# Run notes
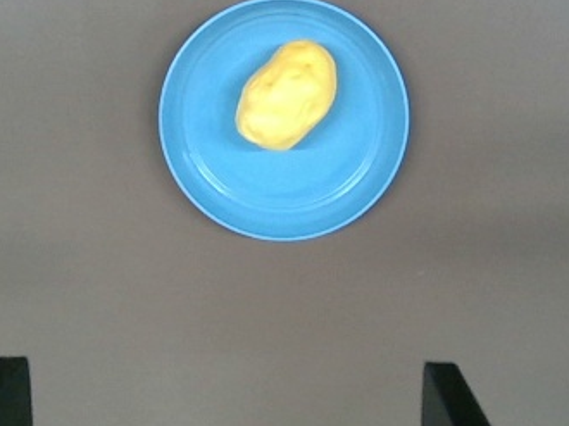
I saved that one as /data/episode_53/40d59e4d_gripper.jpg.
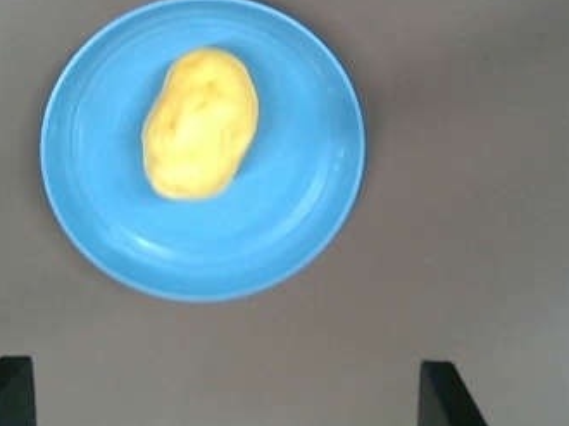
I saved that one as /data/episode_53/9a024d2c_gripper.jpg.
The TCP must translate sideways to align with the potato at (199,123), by three centimetres left.
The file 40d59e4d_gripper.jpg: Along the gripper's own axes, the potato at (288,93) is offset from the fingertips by two centimetres right, five centimetres up and thirty-five centimetres forward.
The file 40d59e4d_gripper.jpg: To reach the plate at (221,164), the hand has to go left.
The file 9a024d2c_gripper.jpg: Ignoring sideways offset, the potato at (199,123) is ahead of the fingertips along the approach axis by twenty-two centimetres.
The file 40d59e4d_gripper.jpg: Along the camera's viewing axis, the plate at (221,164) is fifty-six centimetres out.
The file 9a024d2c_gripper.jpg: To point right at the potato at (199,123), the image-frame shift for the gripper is up.
